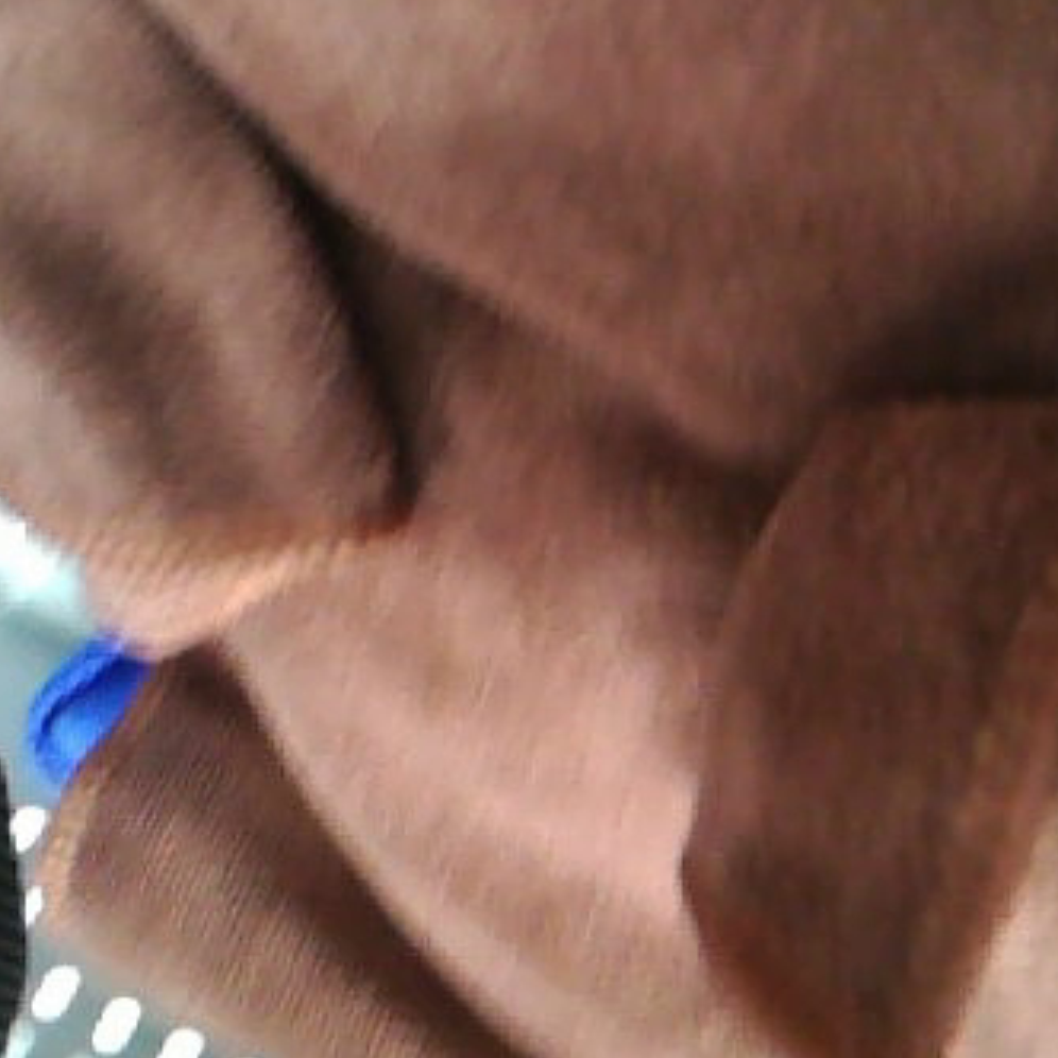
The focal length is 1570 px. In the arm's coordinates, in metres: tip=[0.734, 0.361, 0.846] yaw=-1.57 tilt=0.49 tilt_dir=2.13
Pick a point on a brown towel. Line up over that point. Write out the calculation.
Brown towel: pixel (600, 380)
Where the gripper would land: (693, 615)
Offset right in the image ≈ -0.013 m
Offset up in the image ≈ 0.019 m
Image right, in the arm's axes = (cos(yaw), sin(yaw)) = (cos(-1.57), sin(-1.57)) = (0.001, -1.000)
Image up, in the arm's axes = (-sin(yaw), cos(yaw)) = (1.000, 0.001)
Move = offset right × image right + offset up × image up = -0.013 × (0.001, -1.000) + 0.019 × (1.000, 0.001) = (0.019, 0.013) m
Goal = tip + move = (0.734, 0.361) + (0.019, 0.013) = (0.753, 0.374) m
Distance to move = √(0.019² + 0.013²) = 0.023 m
Lined up already (within 0.02 m)? 0.023 ≥ 0.02, so no
